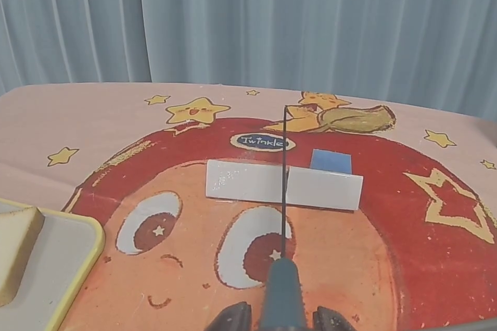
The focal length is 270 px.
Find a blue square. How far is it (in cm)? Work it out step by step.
Location: (328, 161)
Edges: (311, 158), (351, 164)
Apparent span = √((351 − 311)² + (164 − 158)²) = 40 px
Real span ≈ 3.8 cm
Depth = focal length × real span ÷ apparent span = 270 × 3.8 ÷ 40 = 25.6 cm
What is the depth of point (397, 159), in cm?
26.4
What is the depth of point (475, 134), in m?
0.326
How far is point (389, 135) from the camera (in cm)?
30.5
